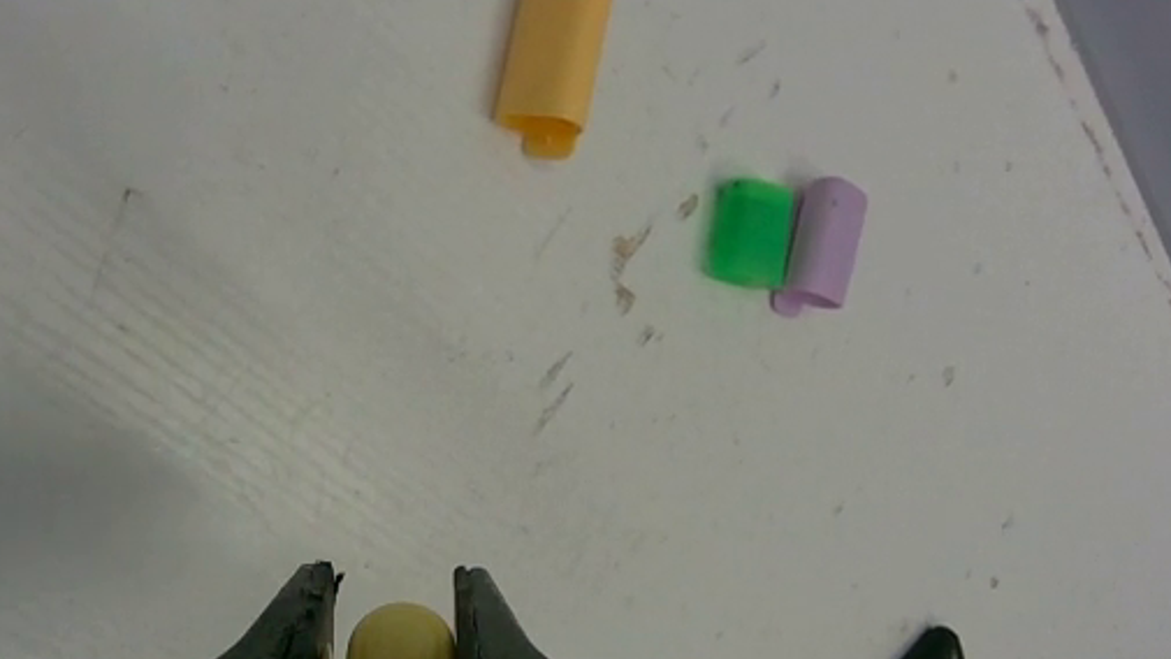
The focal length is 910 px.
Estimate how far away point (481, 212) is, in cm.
23.7
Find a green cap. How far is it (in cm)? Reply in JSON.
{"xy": [752, 230], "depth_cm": 27.7}
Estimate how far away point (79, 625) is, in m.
0.195
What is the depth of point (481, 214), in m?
0.238
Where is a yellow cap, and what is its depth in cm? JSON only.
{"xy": [562, 17], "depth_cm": 22.5}
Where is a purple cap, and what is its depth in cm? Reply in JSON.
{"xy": [833, 207], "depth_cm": 28.8}
